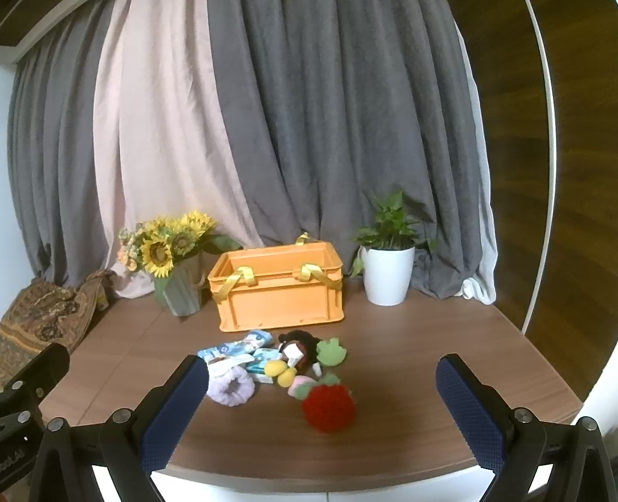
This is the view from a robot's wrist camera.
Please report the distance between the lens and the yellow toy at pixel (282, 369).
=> 0.409 meters
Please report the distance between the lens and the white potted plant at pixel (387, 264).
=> 0.626 meters
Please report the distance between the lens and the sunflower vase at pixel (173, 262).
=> 0.578 meters
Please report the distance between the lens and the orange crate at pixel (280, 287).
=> 0.581 meters
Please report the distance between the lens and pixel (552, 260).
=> 0.391 meters
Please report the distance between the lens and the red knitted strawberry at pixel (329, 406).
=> 0.339 meters
